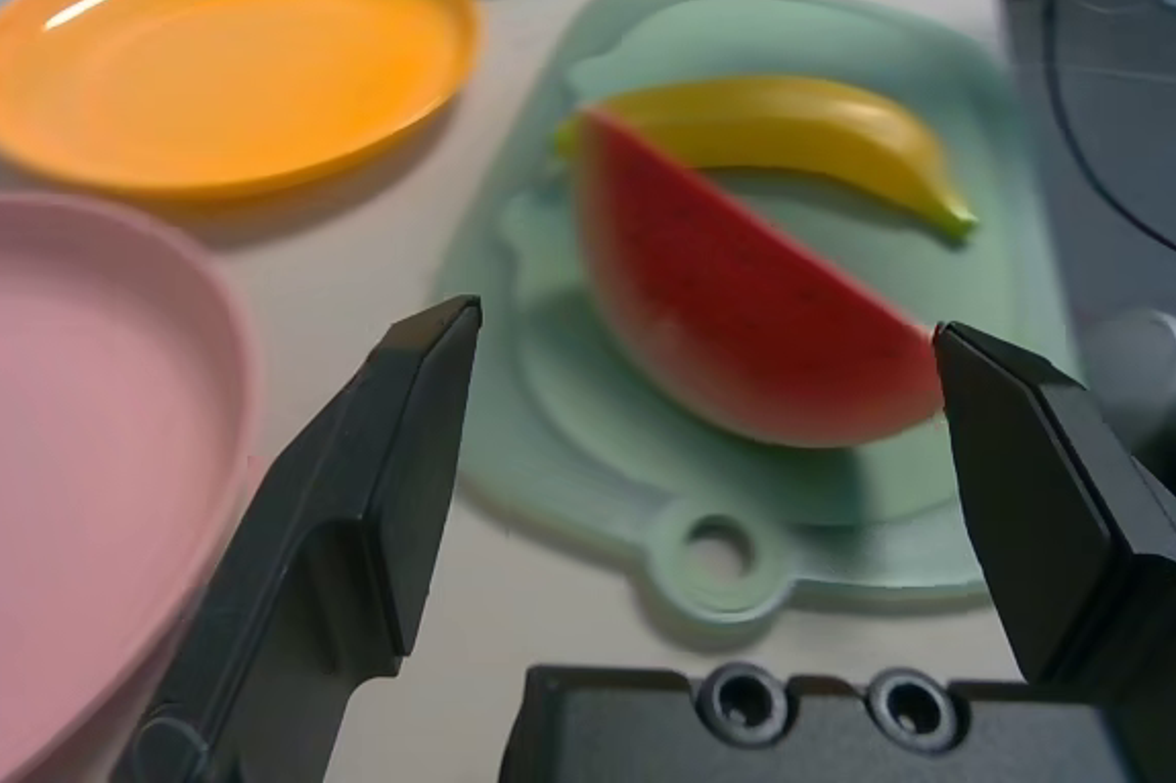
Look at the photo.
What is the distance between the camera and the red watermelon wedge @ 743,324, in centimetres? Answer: 22.2 centimetres
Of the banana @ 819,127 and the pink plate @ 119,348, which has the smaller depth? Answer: the pink plate
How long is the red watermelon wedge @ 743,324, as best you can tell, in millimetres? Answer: 112 millimetres
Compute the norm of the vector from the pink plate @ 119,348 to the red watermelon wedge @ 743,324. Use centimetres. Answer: 19.7 centimetres
